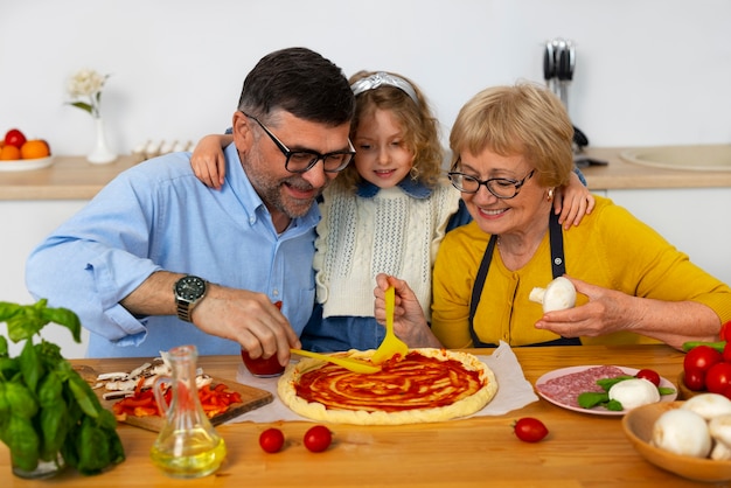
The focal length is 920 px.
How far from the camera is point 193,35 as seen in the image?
382 centimetres

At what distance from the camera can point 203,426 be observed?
143 cm

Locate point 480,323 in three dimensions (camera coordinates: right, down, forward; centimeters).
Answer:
(30, 21, 239)

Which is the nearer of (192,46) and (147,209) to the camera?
(147,209)

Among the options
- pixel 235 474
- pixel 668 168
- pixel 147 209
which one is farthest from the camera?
pixel 668 168

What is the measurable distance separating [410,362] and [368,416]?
1.15 ft

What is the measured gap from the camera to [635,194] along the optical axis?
10.7 ft

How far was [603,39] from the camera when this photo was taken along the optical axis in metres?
3.81

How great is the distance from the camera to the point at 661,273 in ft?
7.12

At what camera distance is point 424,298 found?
2.56 metres

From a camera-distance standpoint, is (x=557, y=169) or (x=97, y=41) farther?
(x=97, y=41)

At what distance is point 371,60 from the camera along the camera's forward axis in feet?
12.5

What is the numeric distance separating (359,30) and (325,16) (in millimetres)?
151

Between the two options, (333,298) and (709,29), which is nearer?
(333,298)

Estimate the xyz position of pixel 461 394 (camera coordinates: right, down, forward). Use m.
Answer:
(0.18, 0.28, 1.73)

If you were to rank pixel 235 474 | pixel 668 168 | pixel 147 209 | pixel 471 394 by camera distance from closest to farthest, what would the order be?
pixel 235 474, pixel 471 394, pixel 147 209, pixel 668 168

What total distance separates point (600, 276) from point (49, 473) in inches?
55.4

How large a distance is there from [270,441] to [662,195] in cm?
219

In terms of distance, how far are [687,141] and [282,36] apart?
1.77m

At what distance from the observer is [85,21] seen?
380cm

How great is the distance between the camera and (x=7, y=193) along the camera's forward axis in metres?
3.28

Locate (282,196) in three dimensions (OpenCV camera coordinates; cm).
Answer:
(-21, -12, 227)

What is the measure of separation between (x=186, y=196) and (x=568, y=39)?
6.88 feet
